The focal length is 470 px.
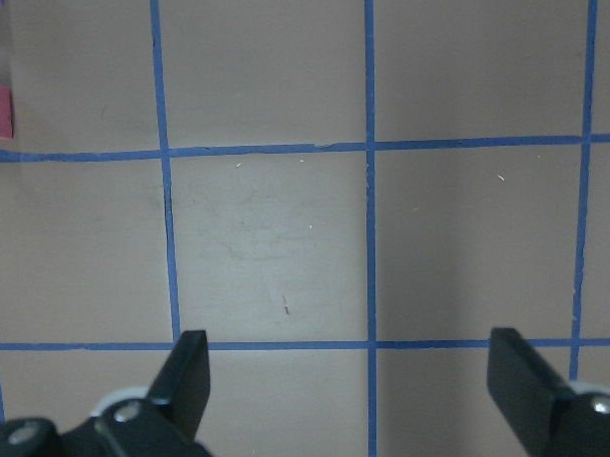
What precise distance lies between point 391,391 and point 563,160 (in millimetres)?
337

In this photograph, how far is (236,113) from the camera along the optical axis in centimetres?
53.6

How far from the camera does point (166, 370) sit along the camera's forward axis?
118 millimetres

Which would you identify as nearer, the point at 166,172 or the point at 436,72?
the point at 436,72

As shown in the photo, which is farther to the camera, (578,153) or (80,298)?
(80,298)

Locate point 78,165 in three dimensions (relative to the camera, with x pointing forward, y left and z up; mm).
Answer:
(558, 269, 75)

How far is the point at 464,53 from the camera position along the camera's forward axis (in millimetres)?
509

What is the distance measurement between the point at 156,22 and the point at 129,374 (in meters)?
0.425

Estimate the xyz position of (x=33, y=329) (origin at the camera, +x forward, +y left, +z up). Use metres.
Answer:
(0.592, 0.341, -0.127)

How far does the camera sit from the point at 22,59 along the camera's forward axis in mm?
544

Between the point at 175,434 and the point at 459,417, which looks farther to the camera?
the point at 459,417

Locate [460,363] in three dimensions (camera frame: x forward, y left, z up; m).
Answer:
(0.560, -0.188, -0.163)

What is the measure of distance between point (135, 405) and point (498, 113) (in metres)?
0.513

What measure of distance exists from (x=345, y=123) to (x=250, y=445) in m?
0.417

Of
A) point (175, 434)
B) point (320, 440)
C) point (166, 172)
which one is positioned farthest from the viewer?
point (320, 440)

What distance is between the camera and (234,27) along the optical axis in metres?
0.522

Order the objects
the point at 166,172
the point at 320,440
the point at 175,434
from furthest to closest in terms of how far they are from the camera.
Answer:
the point at 320,440 → the point at 166,172 → the point at 175,434

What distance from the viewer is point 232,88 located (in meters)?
0.532

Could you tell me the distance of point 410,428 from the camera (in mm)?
577

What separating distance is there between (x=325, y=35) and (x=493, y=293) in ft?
1.163

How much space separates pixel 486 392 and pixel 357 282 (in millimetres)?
207

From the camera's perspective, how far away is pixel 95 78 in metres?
0.541

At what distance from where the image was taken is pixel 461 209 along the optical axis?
0.534 meters
